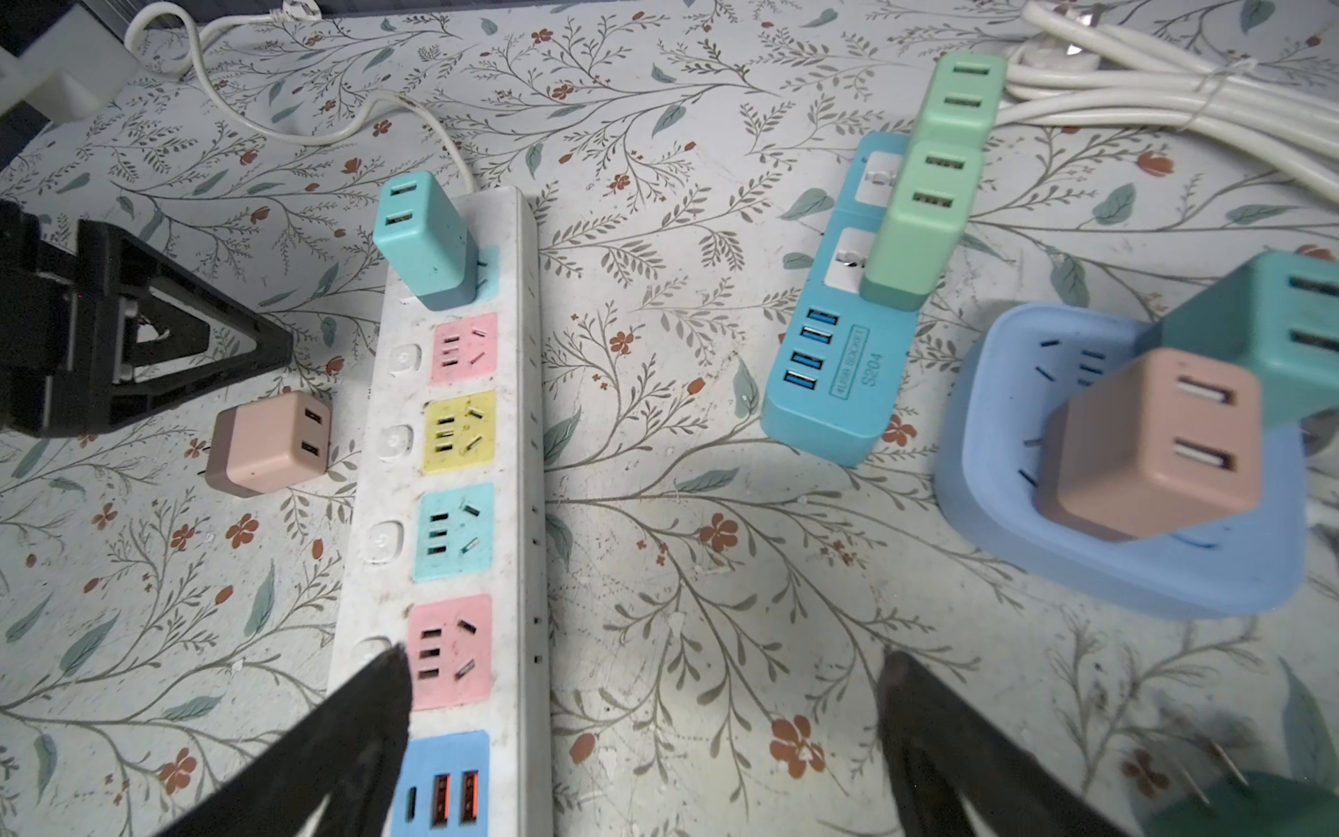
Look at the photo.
Camera stays still; the white power strip at (x=443, y=573) moves. Right or left to be horizontally centred?
=> right
Assess: is the teal end socket at (x=425, y=242) too wide for a finger spread of 0.06 m? (Y/N)
=> N.
In the frame, is the blue power strip at (x=834, y=379) to the right or to the left of the white power strip at (x=443, y=573)?
=> right
The teal end socket at (x=425, y=242) remains still. In the picture, must the blue power strip at (x=834, y=379) travel down or up to get to it?
=> up
Relative to the blue power strip at (x=834, y=379), is the teal end socket at (x=425, y=242) on the left or the right in the image?
=> left
In image coordinates, must the teal end socket at (x=425, y=242) move up or down to reach the white power strip at (x=443, y=573)?
=> down
